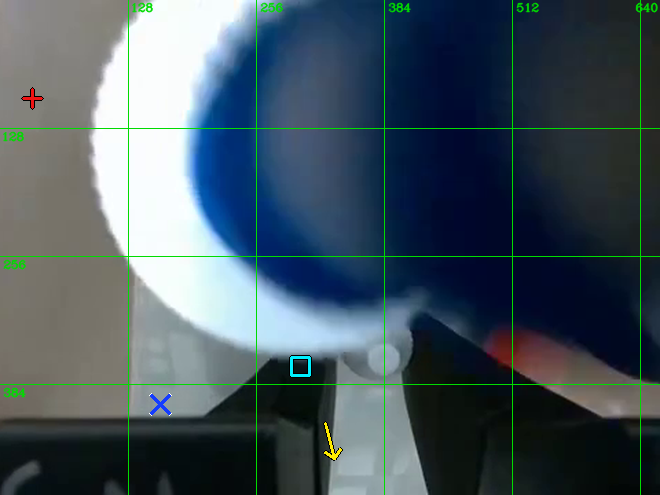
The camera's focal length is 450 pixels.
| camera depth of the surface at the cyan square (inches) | 3 |
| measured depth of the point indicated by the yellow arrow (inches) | 5 |
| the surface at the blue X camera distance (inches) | 5 |
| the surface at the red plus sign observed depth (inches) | 4 |
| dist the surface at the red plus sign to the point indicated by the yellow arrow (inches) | 5 |
